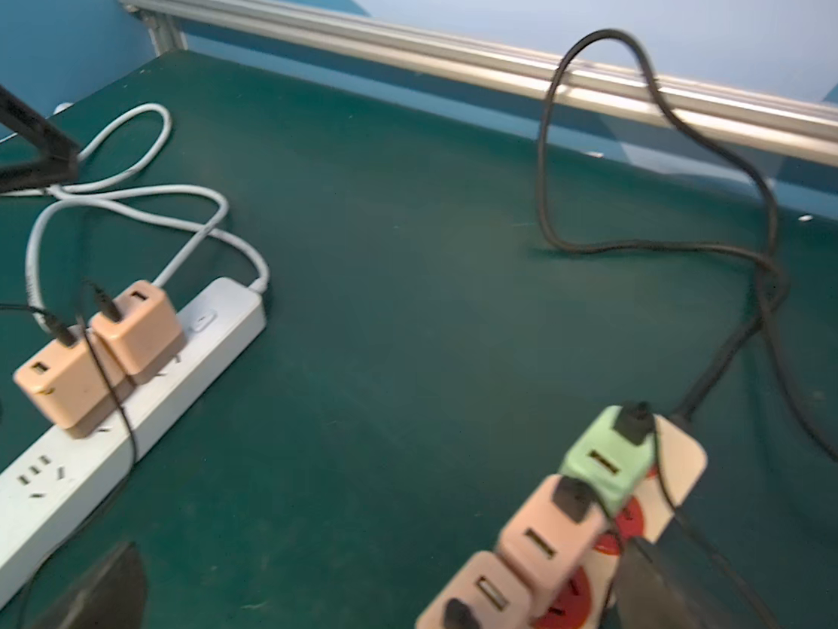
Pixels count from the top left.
Which way, right or left, should you tell someone standing in front of the camera and facing it to turn so the beige strip at (683, 462) is straight ahead? left
To start with the rightmost of the two items in the image, which should the arm pick up, the beige strip at (683, 462) or the white strip at (13, 515)? the beige strip
Is the white strip at (13, 515) closer to the image's right edge than to its left edge? no
